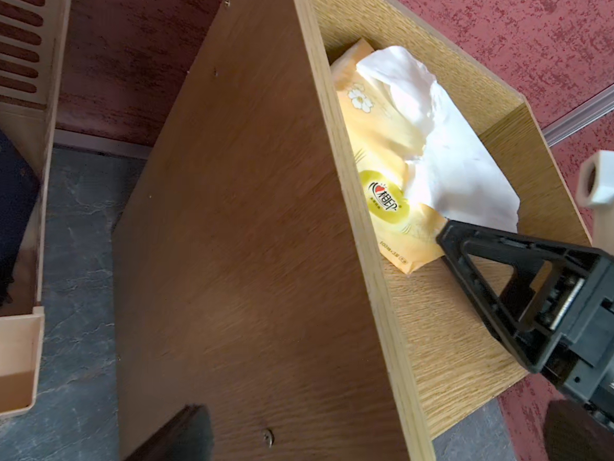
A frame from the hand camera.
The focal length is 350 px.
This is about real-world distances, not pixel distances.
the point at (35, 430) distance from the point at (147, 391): 13.7 cm
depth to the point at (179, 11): 39.2 cm
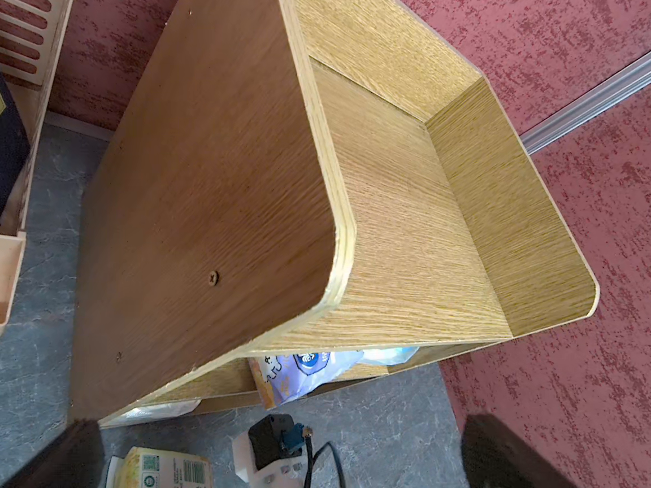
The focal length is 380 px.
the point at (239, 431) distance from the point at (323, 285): 43.6 cm
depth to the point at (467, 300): 35.7 cm
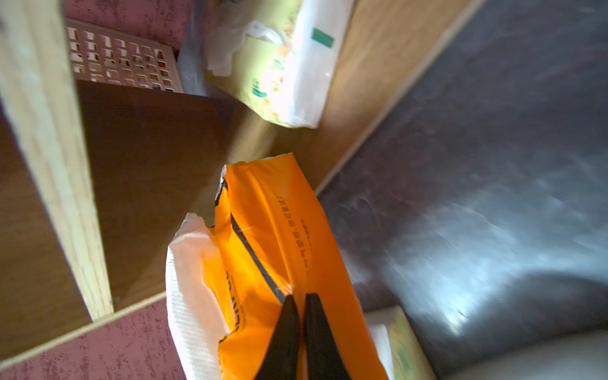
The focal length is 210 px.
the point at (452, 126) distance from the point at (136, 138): 30.7 cm
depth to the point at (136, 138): 24.7 cm
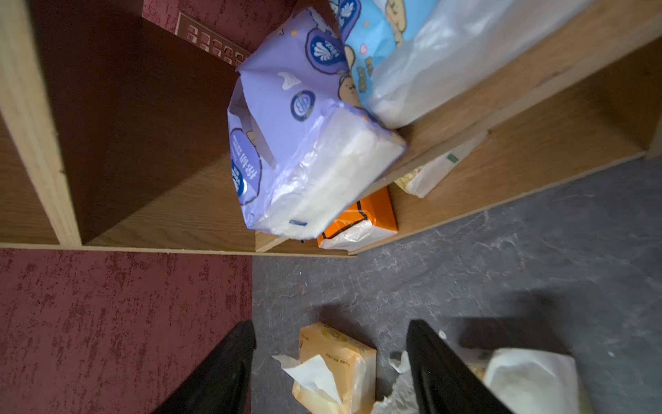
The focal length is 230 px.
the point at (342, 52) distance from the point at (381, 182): 8.0 cm
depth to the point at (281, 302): 53.2 cm
